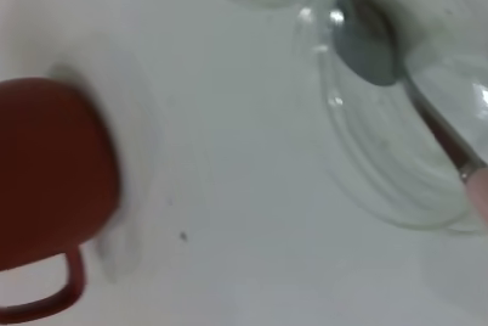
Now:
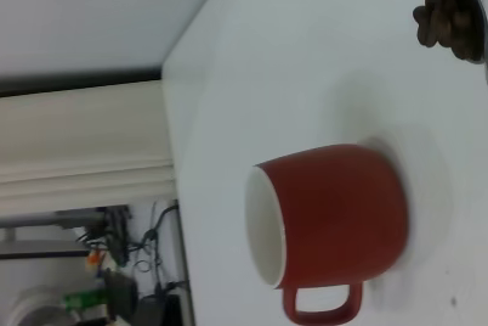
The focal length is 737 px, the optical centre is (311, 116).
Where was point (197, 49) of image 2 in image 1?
out of view
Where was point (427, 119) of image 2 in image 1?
[109, 23]
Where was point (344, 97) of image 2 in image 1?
[19, 34]
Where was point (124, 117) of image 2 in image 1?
out of view
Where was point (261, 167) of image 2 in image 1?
out of view
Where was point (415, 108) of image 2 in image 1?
[94, 15]
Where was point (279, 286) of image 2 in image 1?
out of view
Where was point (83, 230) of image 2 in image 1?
out of view
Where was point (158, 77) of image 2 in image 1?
out of view
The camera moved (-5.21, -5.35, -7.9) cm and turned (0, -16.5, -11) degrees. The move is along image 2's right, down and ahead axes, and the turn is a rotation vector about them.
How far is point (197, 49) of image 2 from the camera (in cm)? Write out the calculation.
Same point in image 1: out of view, so can't triangulate
Depth ≈ 88.9 cm
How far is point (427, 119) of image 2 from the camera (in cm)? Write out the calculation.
Same point in image 1: (109, 23)
Lens distortion: small
Corrected for the turn = (109, 23) rotated by (0, 16.5, 11) degrees = (345, 10)
Parallax in y = 10 - 119 = -109 px
Pixels from centre = 10 - 116 = -106 px
Depth = (focal length · move down - pixels from centre · move ahead) / parallax = (737 · (-5.35) - (-106) · (-7.9)) / (-109) = (-3942.95 - 837.4) / (-109) = -4780.35 / (-109) = 43.9 cm
